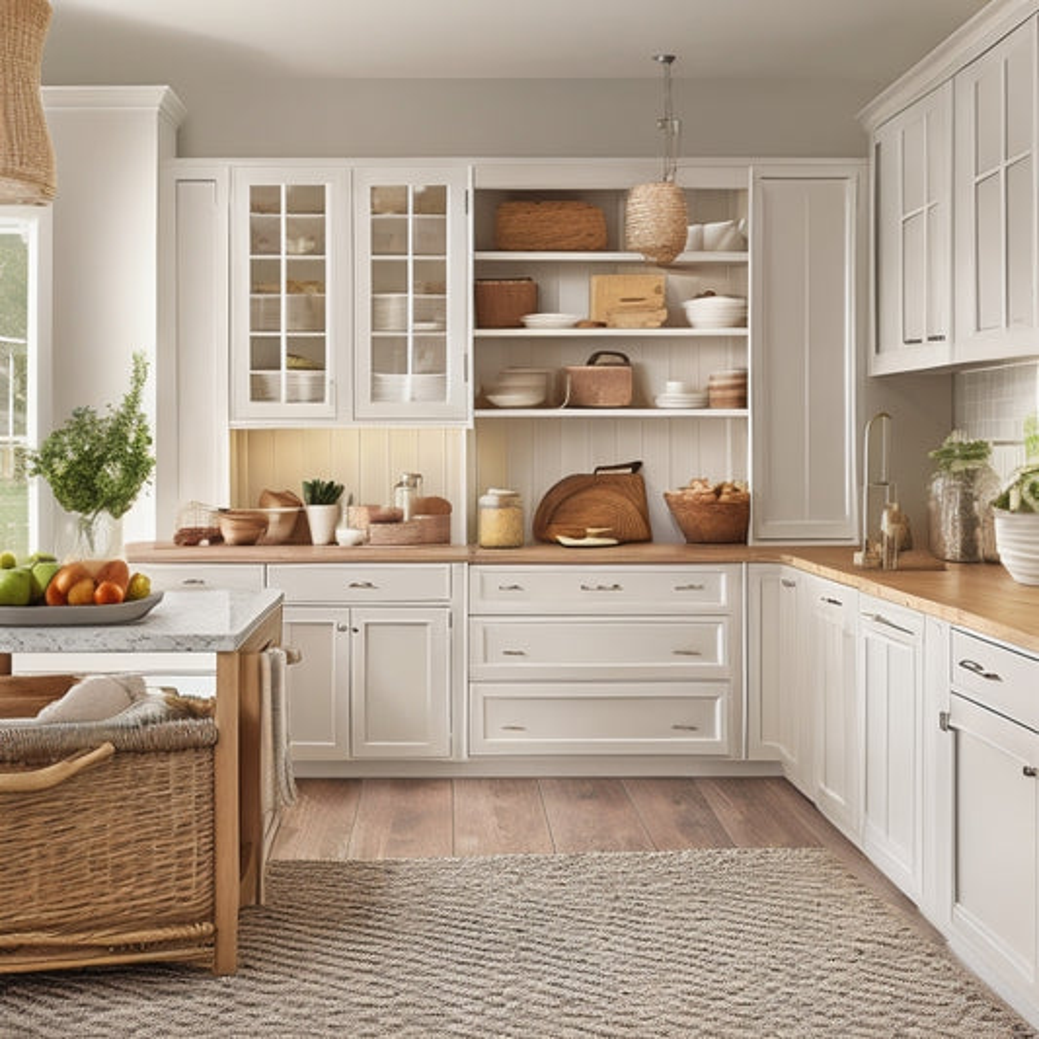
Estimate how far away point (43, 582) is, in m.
3.490
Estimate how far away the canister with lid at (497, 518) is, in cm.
566.8
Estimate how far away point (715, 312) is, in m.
5.742
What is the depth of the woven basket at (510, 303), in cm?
579.3
